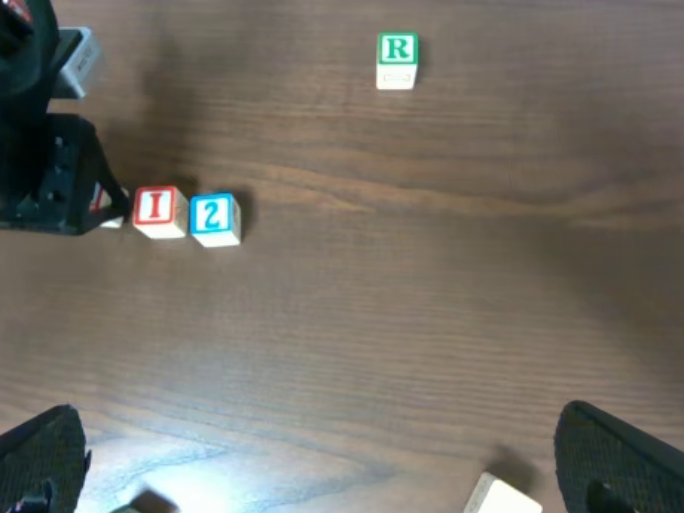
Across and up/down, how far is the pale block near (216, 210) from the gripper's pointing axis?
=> Left 70 mm and down 36 mm
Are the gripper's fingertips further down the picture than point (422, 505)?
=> No
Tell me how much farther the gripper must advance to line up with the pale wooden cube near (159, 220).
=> 254 mm
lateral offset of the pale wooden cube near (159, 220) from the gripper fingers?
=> Left 111 mm
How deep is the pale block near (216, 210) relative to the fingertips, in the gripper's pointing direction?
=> 256 mm
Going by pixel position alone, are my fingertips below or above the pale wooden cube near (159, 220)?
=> Below
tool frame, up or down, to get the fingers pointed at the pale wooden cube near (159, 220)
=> Down
